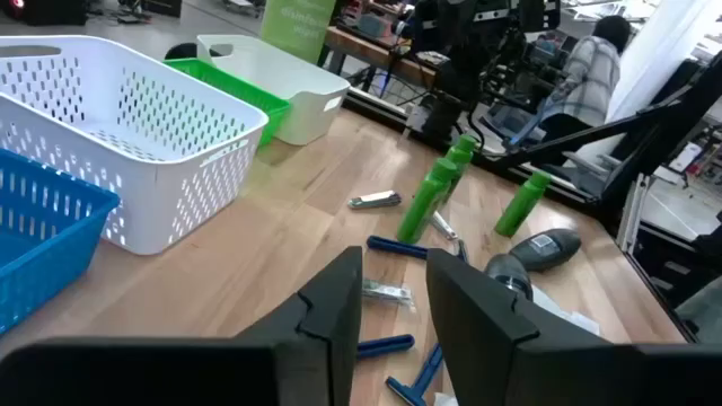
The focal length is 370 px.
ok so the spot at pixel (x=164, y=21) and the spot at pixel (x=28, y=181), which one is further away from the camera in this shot The spot at pixel (x=164, y=21)
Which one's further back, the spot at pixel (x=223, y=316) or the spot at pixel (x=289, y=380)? The spot at pixel (x=223, y=316)
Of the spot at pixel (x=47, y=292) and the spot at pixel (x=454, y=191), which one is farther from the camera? The spot at pixel (x=454, y=191)
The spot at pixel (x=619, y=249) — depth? About 62.1cm
